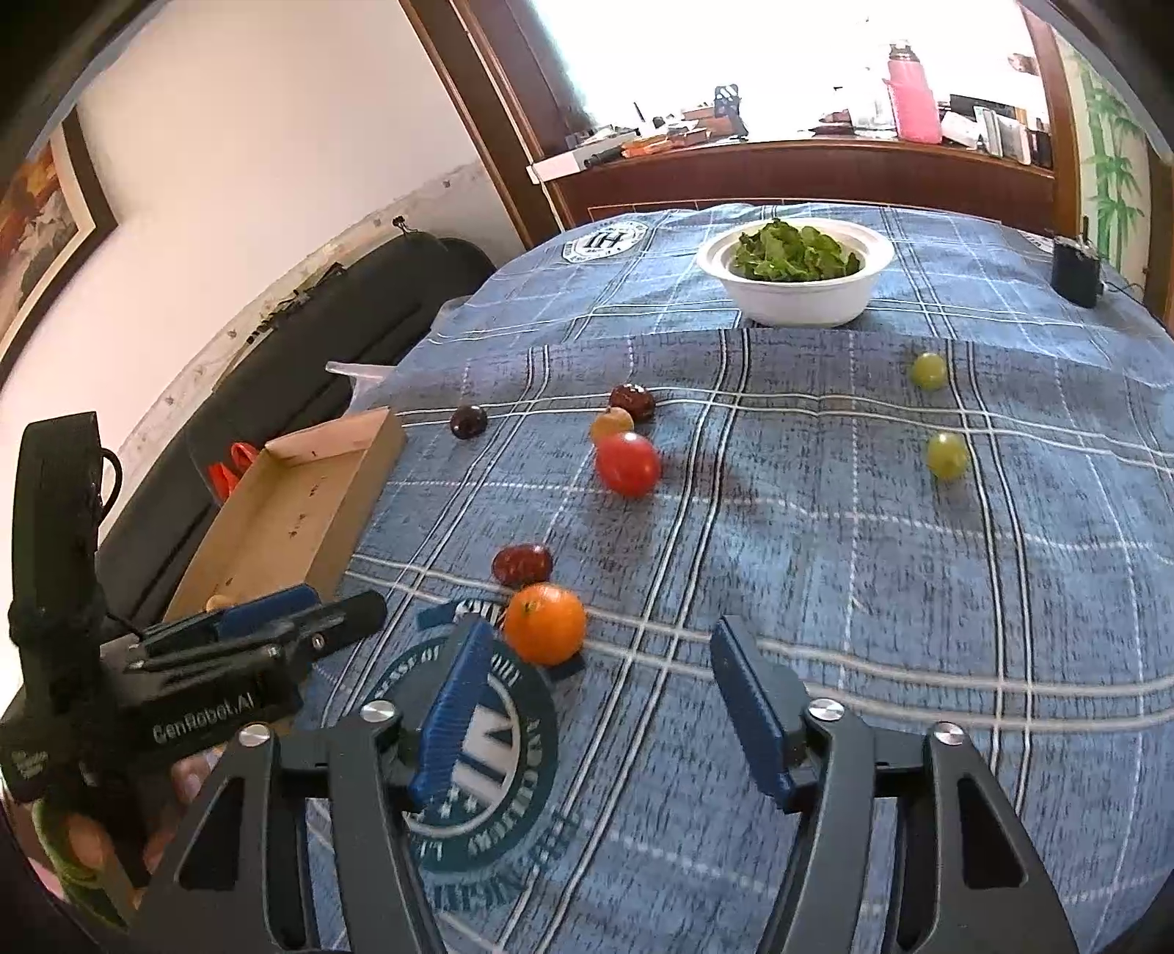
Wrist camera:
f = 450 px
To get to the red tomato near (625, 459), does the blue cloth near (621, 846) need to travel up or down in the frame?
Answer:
up
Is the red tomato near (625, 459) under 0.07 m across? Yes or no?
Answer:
Yes
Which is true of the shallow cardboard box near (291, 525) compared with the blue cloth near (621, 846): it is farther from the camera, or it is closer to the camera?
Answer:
farther
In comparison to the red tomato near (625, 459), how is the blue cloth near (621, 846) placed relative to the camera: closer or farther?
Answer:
closer
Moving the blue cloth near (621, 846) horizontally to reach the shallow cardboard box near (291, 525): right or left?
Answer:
left
